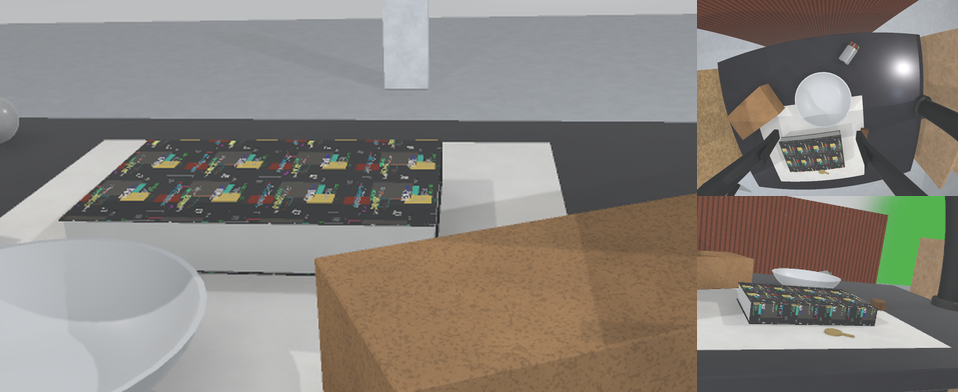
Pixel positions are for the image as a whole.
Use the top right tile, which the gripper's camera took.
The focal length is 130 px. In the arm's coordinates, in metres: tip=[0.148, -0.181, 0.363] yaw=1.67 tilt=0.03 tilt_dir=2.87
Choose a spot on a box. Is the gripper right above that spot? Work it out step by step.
Box: at (756, 111)
Spot straight below the gripper: (823, 88)
Offset right in the image: about -0.198 m
Offset up in the image: about -0.056 m
Image right, in the arm's axes = (cos(yaw), sin(yaw)) = (cos(1.67), sin(1.67)) = (-0.099, 0.995)
Image up, in the arm's axes = (-sin(yaw), cos(yaw)) = (-0.995, -0.099)
Move = offset right * image right + offset up * image up = -0.198 * (-0.099, 0.995) + (-0.056) * (-0.995, -0.099) = (0.075, -0.191) m
Target = tip + move = (0.148, -0.181) + (0.075, -0.191) = (0.223, -0.372) m
Distance to move = sqrt(0.075^2 + (-0.191)^2) = 0.205 m
Lined up (within 0.02 m)? 0.205 >= 0.02, so no
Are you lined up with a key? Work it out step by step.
Key: at (822, 172)
Spot straight below the gripper: (823, 88)
Offset right in the image: about -0.005 m
Offset up in the image: about -0.332 m
Image right, in the arm's axes = (cos(yaw), sin(yaw)) = (cos(1.67), sin(1.67)) = (-0.099, 0.995)
Image up, in the arm's axes = (-sin(yaw), cos(yaw)) = (-0.995, -0.099)
Move = offset right * image right + offset up * image up = -0.005 * (-0.099, 0.995) + (-0.332) * (-0.995, -0.099) = (0.331, 0.028) m
Target = tip + move = (0.148, -0.181) + (0.331, 0.028) = (0.479, -0.153) m
Distance to move = sqrt(0.331^2 + 0.028^2) = 0.332 m
Lined up (within 0.02 m)? 0.332 >= 0.02, so no
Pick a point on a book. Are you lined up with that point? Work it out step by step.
Book: at (813, 151)
Spot straight below the gripper: (823, 88)
Offset right in the image: about -0.034 m
Offset up in the image: about -0.207 m
Image right, in the arm's axes = (cos(yaw), sin(yaw)) = (cos(1.67), sin(1.67)) = (-0.099, 0.995)
Image up, in the arm's axes = (-sin(yaw), cos(yaw)) = (-0.995, -0.099)
Move = offset right * image right + offset up * image up = -0.034 * (-0.099, 0.995) + (-0.207) * (-0.995, -0.099) = (0.209, -0.013) m
Target = tip + move = (0.148, -0.181) + (0.209, -0.013) = (0.357, -0.194) m
Distance to move = sqrt(0.209^2 + (-0.013)^2) = 0.209 m
Lined up (within 0.02 m)? 0.209 >= 0.02, so no
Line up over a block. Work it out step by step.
Block: at (865, 131)
Spot straight below the gripper: (823, 88)
Offset right in the image: about 0.138 m
Offset up in the image: about -0.140 m
Image right, in the arm's axes = (cos(yaw), sin(yaw)) = (cos(1.67), sin(1.67)) = (-0.099, 0.995)
Image up, in the arm's axes = (-sin(yaw), cos(yaw)) = (-0.995, -0.099)
Move = offset right * image right + offset up * image up = 0.138 * (-0.099, 0.995) + (-0.140) * (-0.995, -0.099) = (0.126, 0.151) m
Target = tip + move = (0.148, -0.181) + (0.126, 0.151) = (0.274, -0.030) m
Distance to move = sqrt(0.126^2 + 0.151^2) = 0.197 m
Already lined up (within 0.02 m)? 0.197 >= 0.02, so no
